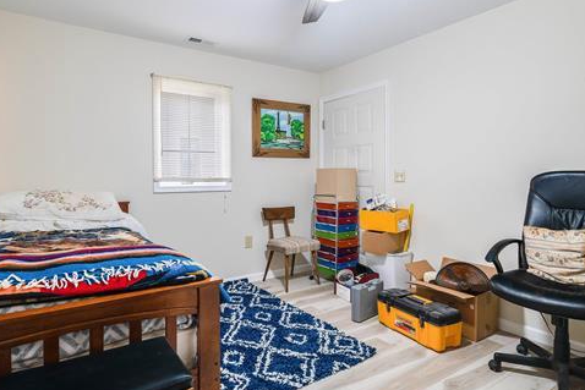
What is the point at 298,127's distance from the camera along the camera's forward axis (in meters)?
4.04

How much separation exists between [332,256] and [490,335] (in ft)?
4.58

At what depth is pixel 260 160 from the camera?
375 centimetres

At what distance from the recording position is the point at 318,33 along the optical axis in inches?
115

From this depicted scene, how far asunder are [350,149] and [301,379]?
2483mm

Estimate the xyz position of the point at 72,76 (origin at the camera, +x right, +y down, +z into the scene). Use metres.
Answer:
(-1.87, -1.01, 2.63)

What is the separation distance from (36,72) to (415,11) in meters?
3.04

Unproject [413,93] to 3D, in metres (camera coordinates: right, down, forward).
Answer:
(1.10, -0.95, 3.18)

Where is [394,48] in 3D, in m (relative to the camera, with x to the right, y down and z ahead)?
(0.98, -1.44, 3.31)

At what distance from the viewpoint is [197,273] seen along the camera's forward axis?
1281 mm

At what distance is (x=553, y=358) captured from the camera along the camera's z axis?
6.68ft

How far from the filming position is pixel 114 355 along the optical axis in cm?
107

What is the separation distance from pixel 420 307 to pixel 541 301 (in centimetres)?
74

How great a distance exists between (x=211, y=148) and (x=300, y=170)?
3.82 feet

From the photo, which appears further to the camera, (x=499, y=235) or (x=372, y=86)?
(x=372, y=86)

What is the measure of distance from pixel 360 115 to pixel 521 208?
1.71 metres

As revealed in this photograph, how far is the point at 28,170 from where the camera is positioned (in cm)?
247

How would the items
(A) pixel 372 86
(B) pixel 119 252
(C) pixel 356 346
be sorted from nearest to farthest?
(B) pixel 119 252, (C) pixel 356 346, (A) pixel 372 86

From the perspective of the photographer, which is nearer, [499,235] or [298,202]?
[499,235]

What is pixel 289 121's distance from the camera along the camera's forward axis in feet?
13.0

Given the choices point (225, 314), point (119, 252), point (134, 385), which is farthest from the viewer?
point (225, 314)

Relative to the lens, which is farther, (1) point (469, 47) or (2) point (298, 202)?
(2) point (298, 202)

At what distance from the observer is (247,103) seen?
3.62 metres
